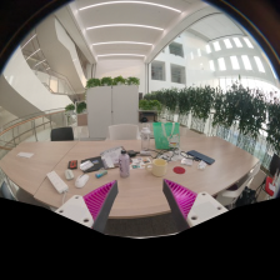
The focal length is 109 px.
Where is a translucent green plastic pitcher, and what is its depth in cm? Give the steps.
Pixel: (166, 134)
Edges: (154, 136), (179, 136)
Size in pixels = 179 - 154 = 25 px
True size ~ 24.6 cm
Depth = focal length * true size / size in pixels = 109 * 24.6 / 25 = 107.3 cm
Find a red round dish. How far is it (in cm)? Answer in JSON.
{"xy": [179, 169], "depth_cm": 72.3}
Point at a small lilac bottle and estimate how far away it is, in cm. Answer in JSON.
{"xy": [124, 164], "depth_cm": 60.5}
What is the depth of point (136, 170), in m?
0.721
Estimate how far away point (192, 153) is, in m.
0.951
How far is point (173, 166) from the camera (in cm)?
75.9
